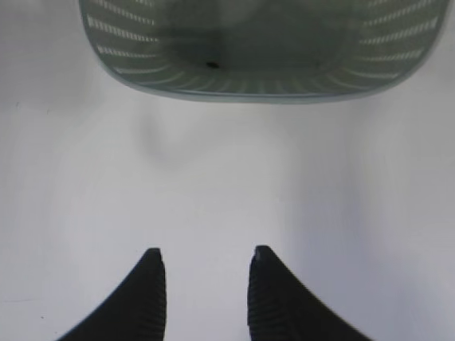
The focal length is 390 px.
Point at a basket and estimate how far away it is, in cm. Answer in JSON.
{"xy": [262, 76], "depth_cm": 24.0}
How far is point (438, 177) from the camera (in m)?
0.245
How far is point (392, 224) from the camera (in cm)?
25.3
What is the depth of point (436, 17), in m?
0.155
